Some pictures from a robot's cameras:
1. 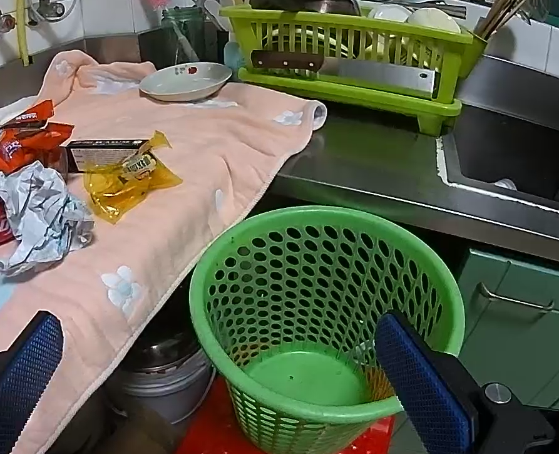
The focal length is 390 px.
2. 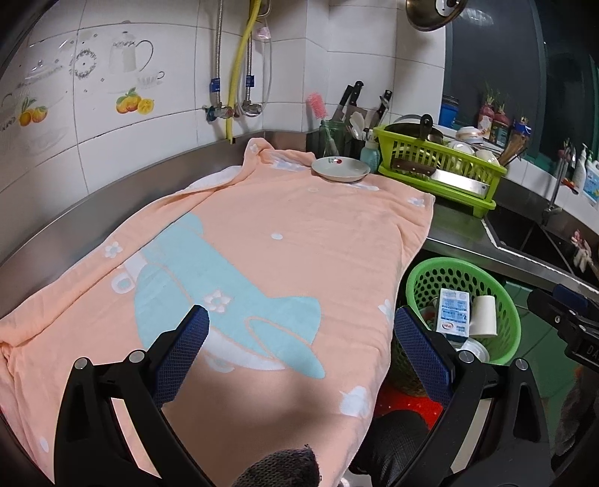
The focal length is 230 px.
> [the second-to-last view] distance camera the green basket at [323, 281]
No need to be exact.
51 cm
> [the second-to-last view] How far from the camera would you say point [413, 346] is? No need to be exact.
9 cm
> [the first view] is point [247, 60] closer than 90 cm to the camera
Yes
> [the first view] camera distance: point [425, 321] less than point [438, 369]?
No
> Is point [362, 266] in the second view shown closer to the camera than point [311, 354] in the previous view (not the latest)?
Yes
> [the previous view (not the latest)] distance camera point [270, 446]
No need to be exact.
41 cm
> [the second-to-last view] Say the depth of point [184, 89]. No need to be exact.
70 cm
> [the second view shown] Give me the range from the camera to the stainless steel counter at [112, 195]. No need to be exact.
35 cm
